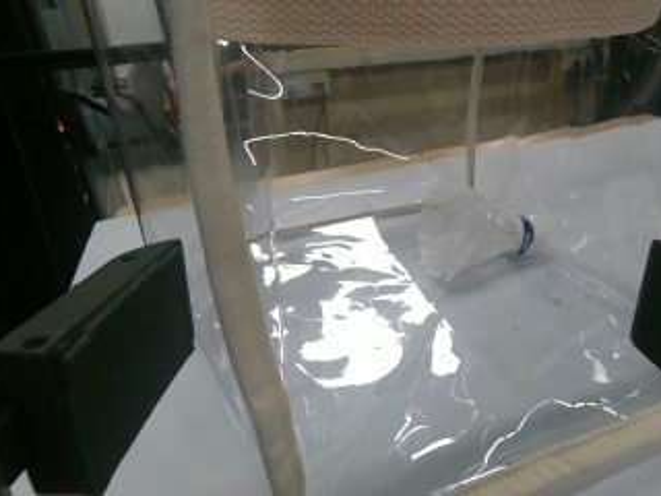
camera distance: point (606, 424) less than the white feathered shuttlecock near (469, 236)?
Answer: yes
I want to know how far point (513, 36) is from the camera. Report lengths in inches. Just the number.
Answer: 5
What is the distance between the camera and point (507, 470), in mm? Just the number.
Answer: 151
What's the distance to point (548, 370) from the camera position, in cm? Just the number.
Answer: 20
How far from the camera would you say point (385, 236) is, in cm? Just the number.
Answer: 34
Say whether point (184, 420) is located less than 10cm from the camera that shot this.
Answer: no
